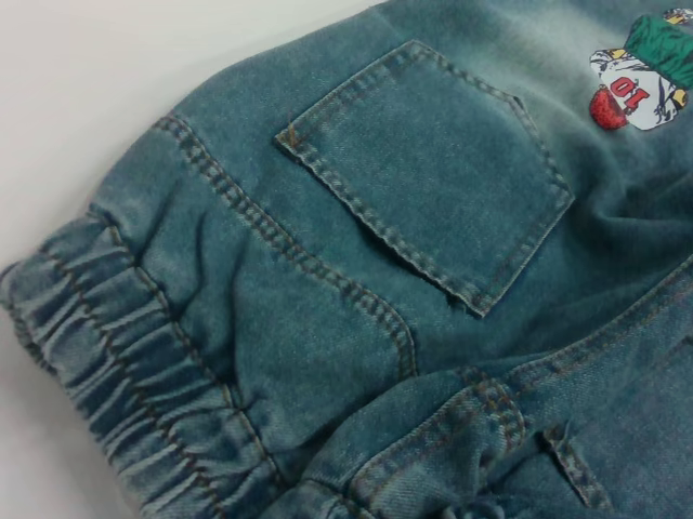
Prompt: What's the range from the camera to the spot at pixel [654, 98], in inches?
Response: 16.2 in.

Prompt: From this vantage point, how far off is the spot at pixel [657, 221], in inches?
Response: 12.5 in.

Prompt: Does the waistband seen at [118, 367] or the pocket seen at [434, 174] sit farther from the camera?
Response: The pocket.

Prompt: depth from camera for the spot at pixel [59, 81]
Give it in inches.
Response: 11.1 in.

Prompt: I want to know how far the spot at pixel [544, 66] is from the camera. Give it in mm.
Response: 389 mm.

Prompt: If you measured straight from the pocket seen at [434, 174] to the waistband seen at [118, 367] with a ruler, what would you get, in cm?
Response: 17.5 cm.

